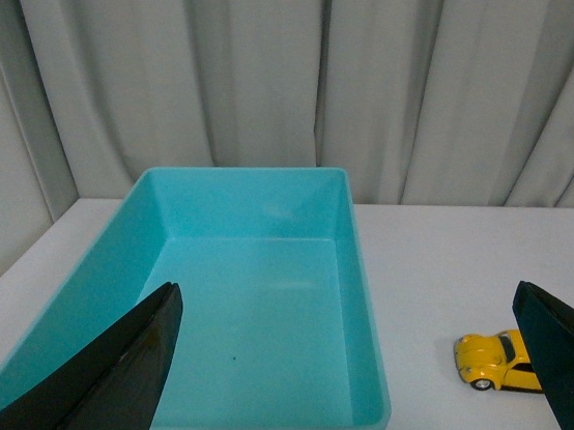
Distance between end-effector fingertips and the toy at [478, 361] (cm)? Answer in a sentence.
Right now, the toy at [478, 361] is 30.7 cm from the gripper tips.
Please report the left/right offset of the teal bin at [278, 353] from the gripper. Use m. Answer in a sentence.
The left/right displacement of the teal bin at [278, 353] relative to the tool tip is 0.032 m left.
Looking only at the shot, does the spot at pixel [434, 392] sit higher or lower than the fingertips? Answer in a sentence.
In the shot, the spot at pixel [434, 392] appears lower than the fingertips.
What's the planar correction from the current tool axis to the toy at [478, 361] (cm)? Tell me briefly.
The gripper should go 13.9 cm right and 22.5 cm down.
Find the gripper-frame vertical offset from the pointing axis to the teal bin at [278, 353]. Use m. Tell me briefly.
Move 0.243 m down.
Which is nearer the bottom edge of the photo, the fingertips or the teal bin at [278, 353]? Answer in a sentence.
The teal bin at [278, 353] is nearer the bottom of the photo than the fingertips.
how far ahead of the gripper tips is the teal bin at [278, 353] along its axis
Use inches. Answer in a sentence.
For the fingertips to be even with the teal bin at [278, 353], the arm must advance 7.1 in.
